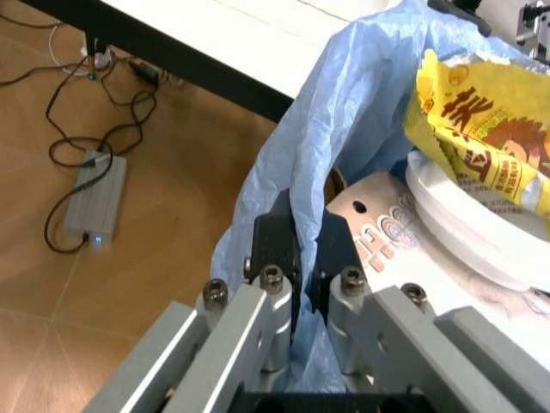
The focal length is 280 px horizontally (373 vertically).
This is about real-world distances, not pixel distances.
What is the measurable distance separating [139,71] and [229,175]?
1.869ft

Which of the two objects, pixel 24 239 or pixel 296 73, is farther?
pixel 24 239

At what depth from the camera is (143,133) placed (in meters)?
1.165

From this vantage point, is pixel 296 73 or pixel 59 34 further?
pixel 59 34

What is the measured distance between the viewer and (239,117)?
145.0 cm

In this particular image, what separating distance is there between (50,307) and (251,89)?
81.9 centimetres

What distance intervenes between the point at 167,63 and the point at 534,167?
32.0cm

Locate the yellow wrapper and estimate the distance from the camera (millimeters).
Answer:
(480, 112), 134 millimeters

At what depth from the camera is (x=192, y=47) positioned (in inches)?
11.05

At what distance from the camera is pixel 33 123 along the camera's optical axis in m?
1.000

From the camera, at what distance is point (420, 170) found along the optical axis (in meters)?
0.146

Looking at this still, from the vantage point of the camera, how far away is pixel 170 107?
1294mm

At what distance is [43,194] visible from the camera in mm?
901

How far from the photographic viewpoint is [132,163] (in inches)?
42.66

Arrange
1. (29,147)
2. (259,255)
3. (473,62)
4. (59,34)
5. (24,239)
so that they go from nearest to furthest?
(259,255) < (473,62) < (24,239) < (29,147) < (59,34)

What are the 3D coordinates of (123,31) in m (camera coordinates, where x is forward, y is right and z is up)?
(0.289, -0.156, 0.138)

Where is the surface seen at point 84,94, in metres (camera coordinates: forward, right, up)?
(1.139, -0.775, 0.350)

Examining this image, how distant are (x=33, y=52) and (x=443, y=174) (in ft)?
5.025
